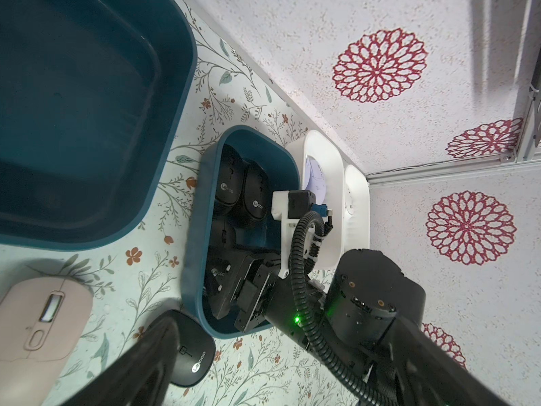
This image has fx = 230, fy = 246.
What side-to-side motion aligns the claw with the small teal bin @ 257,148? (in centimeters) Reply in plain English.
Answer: Looks like 4.7 centimeters left.
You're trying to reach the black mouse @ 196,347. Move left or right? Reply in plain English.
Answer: It's left for the black mouse @ 196,347.
